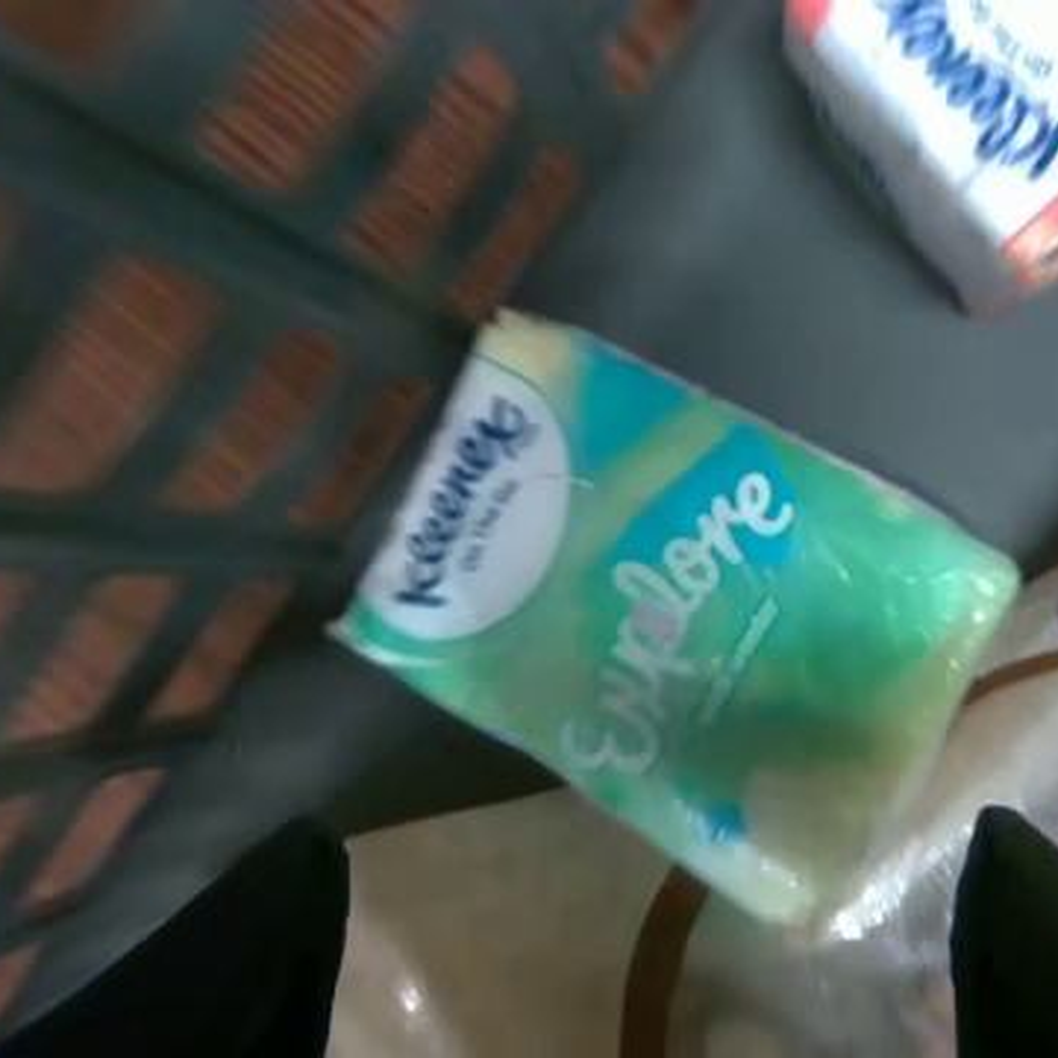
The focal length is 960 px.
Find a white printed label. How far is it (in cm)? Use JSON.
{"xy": [456, 571], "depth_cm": 13.0}
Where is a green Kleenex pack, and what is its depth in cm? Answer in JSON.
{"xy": [686, 606], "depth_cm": 11.9}
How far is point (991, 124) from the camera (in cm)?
11.3
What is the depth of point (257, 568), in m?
0.130
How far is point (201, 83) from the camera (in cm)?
7.7
